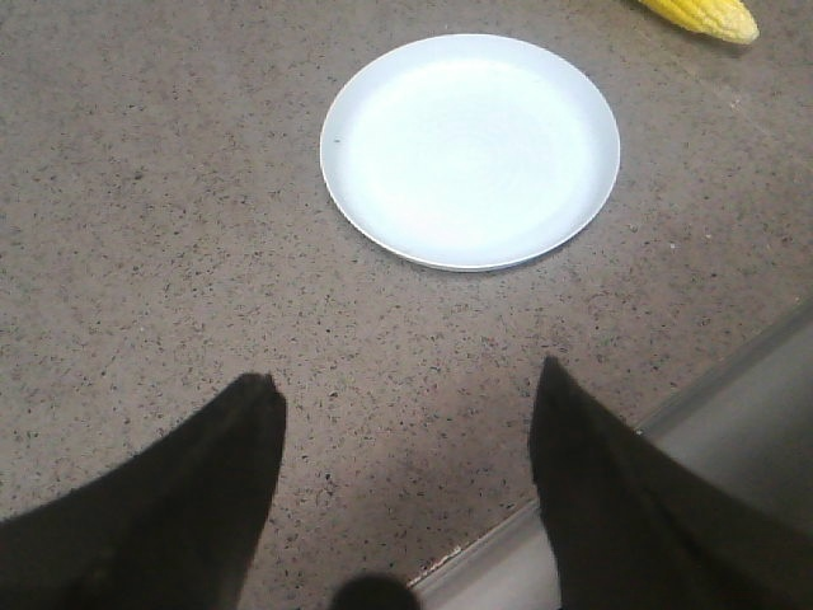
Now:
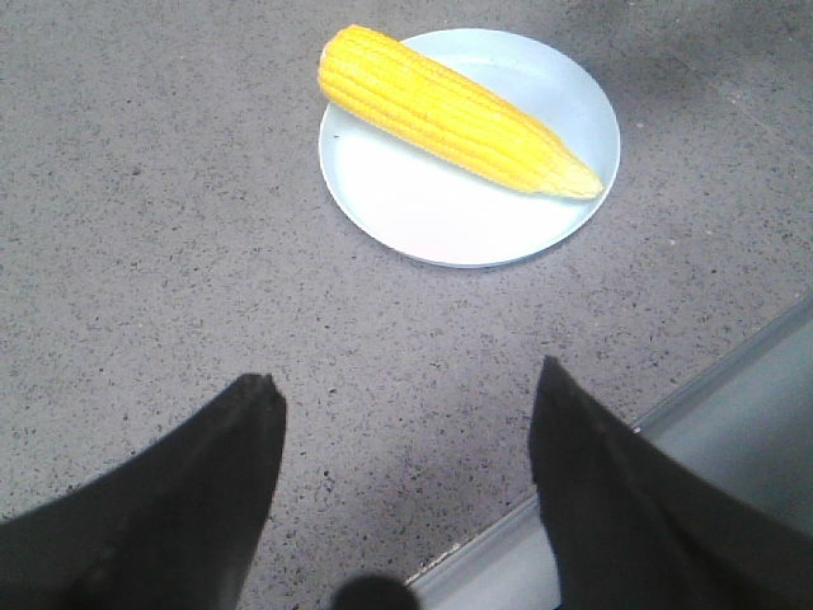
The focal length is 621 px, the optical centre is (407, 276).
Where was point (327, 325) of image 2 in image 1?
[328, 329]
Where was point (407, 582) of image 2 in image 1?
[408, 585]
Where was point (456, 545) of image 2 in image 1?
[457, 549]
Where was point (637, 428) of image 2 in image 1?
[638, 431]
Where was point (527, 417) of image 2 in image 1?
[528, 420]
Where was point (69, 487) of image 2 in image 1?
[70, 490]
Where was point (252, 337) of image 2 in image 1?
[253, 341]
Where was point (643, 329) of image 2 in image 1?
[643, 333]
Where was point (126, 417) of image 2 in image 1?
[128, 421]
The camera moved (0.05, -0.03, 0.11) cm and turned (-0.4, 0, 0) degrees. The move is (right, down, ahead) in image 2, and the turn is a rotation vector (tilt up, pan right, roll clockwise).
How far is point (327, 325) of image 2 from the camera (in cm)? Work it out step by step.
Match in image 1: (328, 329)
Lens distortion: small
With the camera's turn undone = (328, 329) rotated by (0.4, 0, 0) degrees = (328, 325)
Parallax in x = 328 - 327 = 1 px, too small to triangulate
Estimated depth ≈ 34.7 cm
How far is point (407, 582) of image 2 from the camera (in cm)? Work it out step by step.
Match in image 1: (408, 585)
Lens distortion: small
With the camera's turn undone = (408, 585) rotated by (0.4, 0, 0) degrees = (408, 580)
Parallax in y = 580 - 582 = -2 px, too small to triangulate
Estimated depth ≈ 28.7 cm
